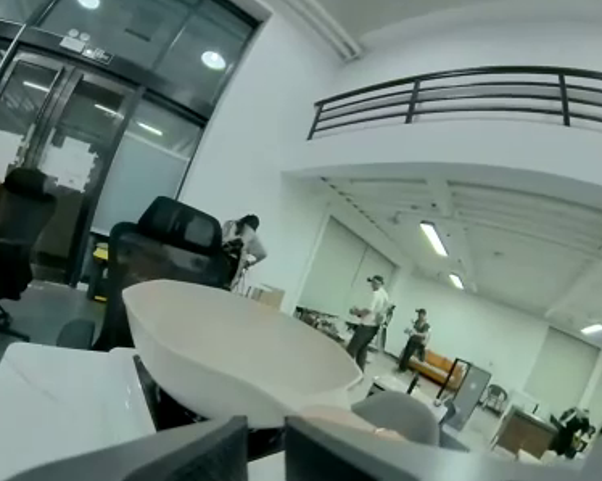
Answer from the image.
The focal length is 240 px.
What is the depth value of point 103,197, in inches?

About 89.3 in

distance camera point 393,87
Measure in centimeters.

About 279.5 cm

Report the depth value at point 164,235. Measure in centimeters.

About 88.2 cm

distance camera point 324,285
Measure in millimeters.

About 4418 mm

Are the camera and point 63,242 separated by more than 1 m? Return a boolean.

True

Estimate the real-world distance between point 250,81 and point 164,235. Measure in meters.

About 2.925 m

